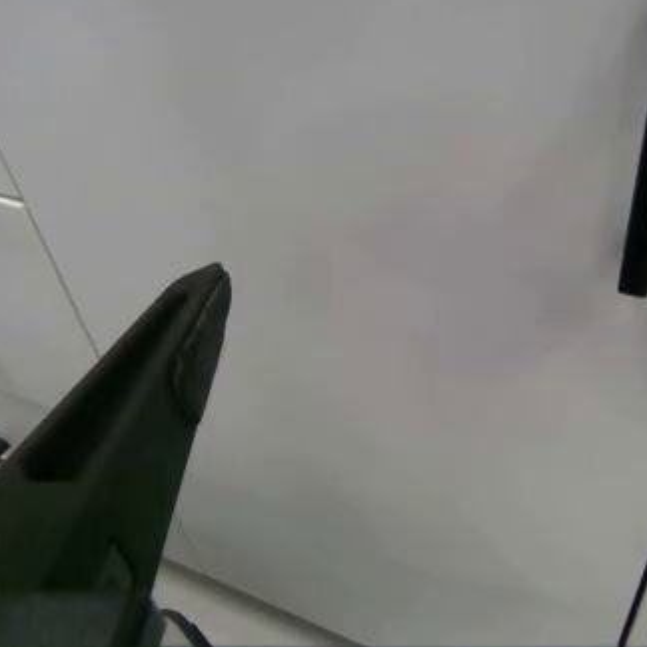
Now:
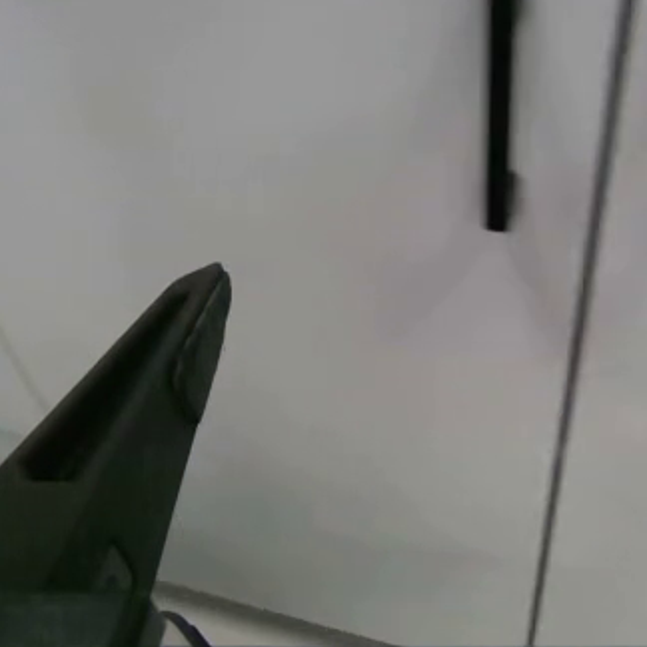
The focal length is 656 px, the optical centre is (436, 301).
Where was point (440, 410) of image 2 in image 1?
[535, 465]
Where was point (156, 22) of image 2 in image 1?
[272, 35]
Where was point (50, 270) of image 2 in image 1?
[141, 276]
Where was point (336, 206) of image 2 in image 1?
[447, 243]
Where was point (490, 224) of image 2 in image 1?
[622, 286]
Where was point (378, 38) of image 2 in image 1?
[519, 67]
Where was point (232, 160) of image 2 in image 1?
[338, 185]
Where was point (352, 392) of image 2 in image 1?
[440, 433]
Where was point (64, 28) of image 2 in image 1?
[175, 35]
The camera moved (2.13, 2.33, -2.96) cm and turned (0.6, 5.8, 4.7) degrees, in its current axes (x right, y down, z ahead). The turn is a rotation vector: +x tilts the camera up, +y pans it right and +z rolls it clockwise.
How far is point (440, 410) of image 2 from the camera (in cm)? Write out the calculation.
In image 1: (535, 465)
Lens distortion: small
With the camera's turn undone = (535, 465) rotated by (-0.6, -5.8, -4.7) degrees = (481, 465)
Disparity in y = 465 - 410 = 55 px
Pixels from centre = 465 - 301 = 164 px
Depth = (focal length * move down - pixels from centre * move ahead) / disparity = (656 * 2.33 - 164 * (-2.96)) / 55 = (1528.48 - (-485.44)) / 55 = 2013.92 / 55 = 36.6 cm
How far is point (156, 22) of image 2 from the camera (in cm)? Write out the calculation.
In image 1: (272, 35)
Lens distortion: small
With the camera's turn undone = (272, 35) rotated by (-0.6, -5.8, -4.7) degrees = (178, 52)
Disparity in y = 52 - 22 = 30 px
Pixels from centre = 52 - 301 = -249 px
Depth = (focal length * move down - pixels from centre * move ahead) / disparity = (656 * 2.33 - (-249) * (-2.96)) / 30 = (1528.48 - 737.04) / 30 = 791.44 / 30 = 26.4 cm
